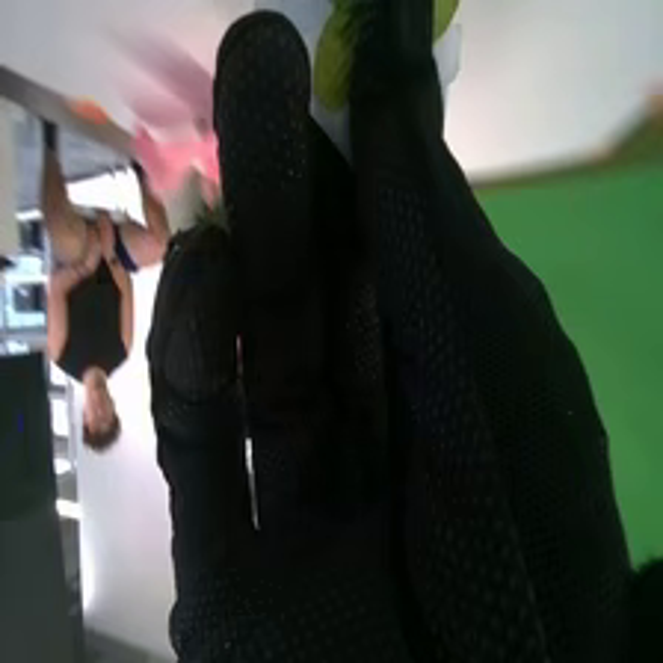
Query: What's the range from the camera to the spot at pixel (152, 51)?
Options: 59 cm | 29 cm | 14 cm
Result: 14 cm
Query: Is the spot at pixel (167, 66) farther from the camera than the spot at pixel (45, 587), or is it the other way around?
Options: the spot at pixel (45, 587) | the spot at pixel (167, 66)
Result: the spot at pixel (45, 587)
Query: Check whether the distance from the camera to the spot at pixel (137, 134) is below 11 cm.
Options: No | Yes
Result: No
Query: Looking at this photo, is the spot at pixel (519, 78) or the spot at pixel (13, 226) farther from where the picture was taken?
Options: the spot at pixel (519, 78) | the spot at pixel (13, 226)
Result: the spot at pixel (13, 226)
